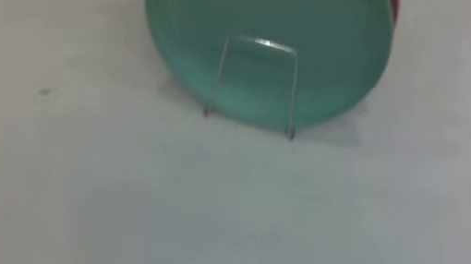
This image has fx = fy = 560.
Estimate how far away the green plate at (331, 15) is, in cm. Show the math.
Actual size ≈ 20.7 cm
Edge pixels: (158, 49), (390, 49)
Size in the image = 390 − 158 = 232 px
Depth = focal length × actual size / size in the image = 560 × 20.7 / 232 = 50.0 cm
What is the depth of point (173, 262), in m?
0.455
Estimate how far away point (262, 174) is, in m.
0.507
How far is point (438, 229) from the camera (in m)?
0.495
